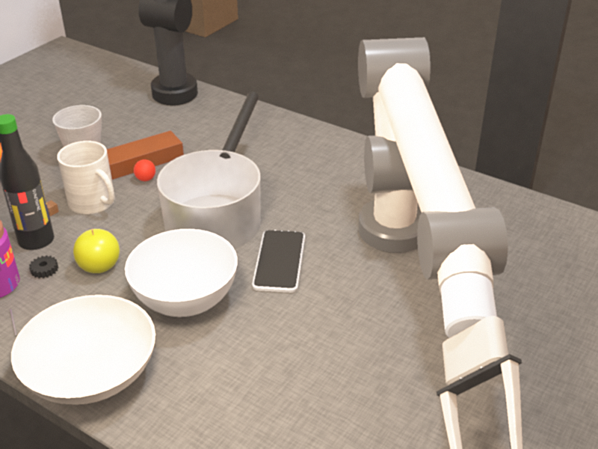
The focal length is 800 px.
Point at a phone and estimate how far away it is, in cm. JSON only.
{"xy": [279, 261], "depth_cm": 128.0}
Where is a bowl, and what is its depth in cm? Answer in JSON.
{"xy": [84, 349], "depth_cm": 113.4}
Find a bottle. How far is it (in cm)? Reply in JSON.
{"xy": [23, 189], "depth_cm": 124.7}
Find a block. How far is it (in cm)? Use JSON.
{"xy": [142, 150], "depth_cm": 149.8}
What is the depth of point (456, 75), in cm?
330.5
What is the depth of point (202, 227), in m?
1.274
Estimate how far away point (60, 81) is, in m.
1.793
